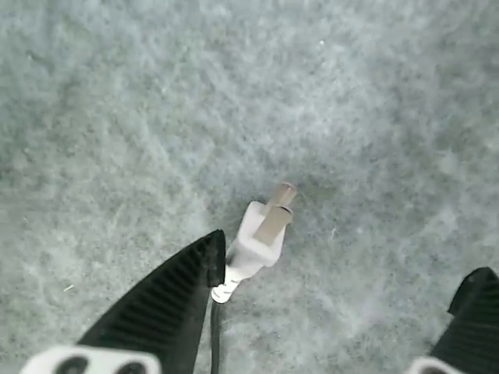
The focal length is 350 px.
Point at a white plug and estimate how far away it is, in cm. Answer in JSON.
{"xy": [255, 249], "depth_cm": 11.3}
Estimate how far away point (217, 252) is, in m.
0.11
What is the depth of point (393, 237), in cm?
12.9
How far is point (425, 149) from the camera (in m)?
0.11
